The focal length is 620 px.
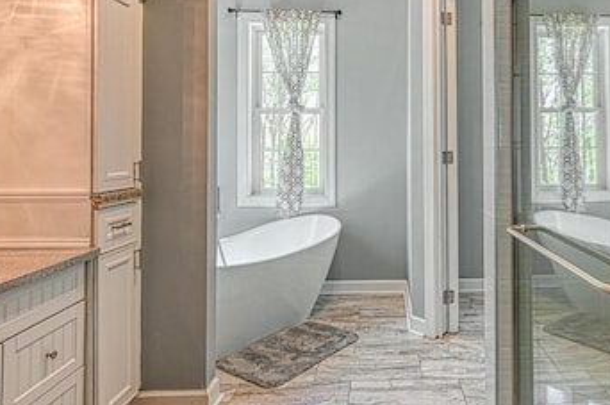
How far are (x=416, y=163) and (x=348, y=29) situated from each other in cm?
148

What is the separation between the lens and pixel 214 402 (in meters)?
2.91

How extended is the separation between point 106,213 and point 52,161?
0.27m

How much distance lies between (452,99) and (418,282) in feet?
3.83

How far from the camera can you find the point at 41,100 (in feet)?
7.83

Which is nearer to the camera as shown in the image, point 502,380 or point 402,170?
point 502,380

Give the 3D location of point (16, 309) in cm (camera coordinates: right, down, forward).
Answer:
(-85, 31, 206)

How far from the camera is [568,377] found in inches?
64.4

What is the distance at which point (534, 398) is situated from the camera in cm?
193

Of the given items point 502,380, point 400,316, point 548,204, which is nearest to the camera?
point 548,204

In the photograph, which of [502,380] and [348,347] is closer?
[502,380]

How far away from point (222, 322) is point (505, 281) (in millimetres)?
1939

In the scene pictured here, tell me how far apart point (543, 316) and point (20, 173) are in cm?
189

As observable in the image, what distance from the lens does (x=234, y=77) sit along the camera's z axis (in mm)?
4962

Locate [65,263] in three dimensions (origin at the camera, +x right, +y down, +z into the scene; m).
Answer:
(-0.79, 0.19, 2.26)

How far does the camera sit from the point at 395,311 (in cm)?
442

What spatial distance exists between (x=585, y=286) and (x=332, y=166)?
356cm

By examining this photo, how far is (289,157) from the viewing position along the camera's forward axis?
4875mm

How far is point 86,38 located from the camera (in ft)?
7.73

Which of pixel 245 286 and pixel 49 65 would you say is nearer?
pixel 49 65

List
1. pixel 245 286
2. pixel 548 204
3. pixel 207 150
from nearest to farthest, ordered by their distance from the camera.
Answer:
pixel 548 204
pixel 207 150
pixel 245 286

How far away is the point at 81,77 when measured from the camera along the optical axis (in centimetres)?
237

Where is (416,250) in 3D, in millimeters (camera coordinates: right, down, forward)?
(715, 305, 3898)
